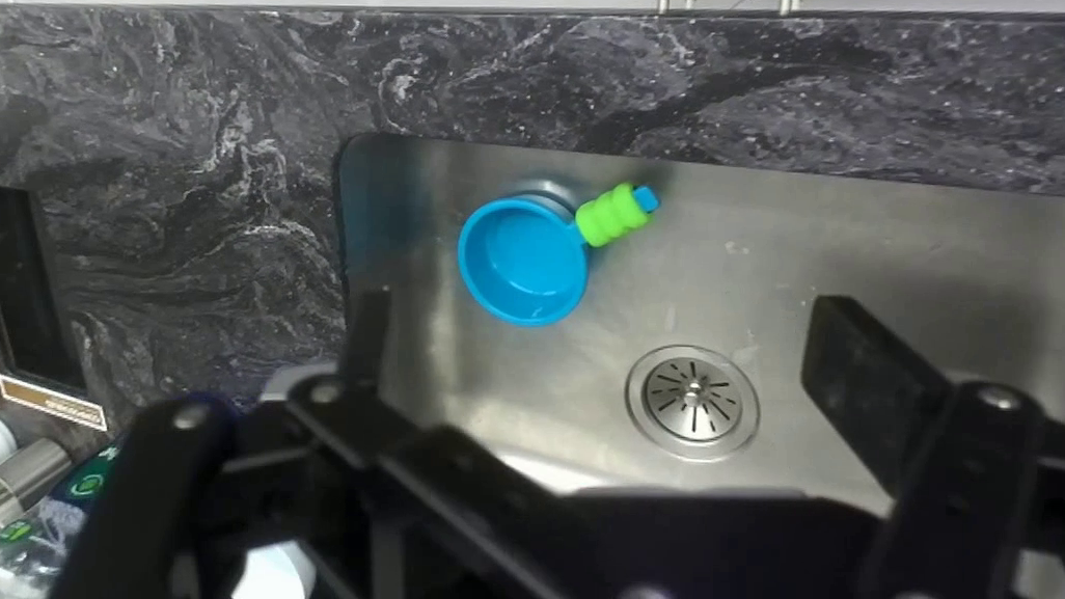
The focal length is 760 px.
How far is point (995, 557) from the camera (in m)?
0.075
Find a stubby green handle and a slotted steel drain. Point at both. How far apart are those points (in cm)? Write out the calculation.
Stubby green handle: at (610, 217), depth ≈ 60.3 cm
Slotted steel drain: at (693, 401), depth ≈ 68.3 cm
Difference in the image plane ≈ 18.6 cm
Depth difference = 68.3 − 60.3 = 8.0 cm
Total distance = √(difference in the image plane² + depth difference²) = √(18.6² + 8.0²) = 20.2 cm
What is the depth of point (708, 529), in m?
0.090
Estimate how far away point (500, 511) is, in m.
0.084
